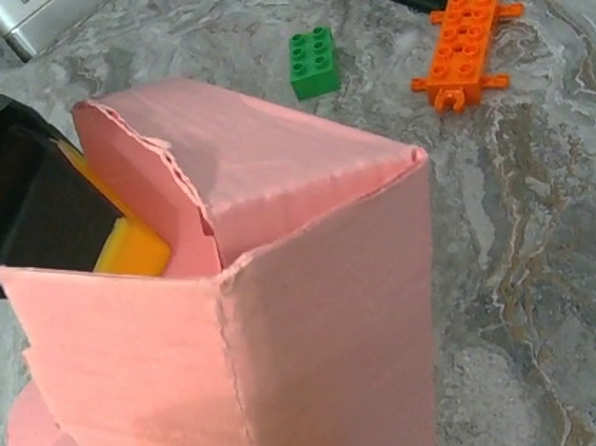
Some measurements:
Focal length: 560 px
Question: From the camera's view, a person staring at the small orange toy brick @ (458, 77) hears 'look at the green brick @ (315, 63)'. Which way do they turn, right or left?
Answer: Left.

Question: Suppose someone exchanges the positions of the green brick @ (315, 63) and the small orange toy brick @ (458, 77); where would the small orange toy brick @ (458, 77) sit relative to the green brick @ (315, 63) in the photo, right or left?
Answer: Left.

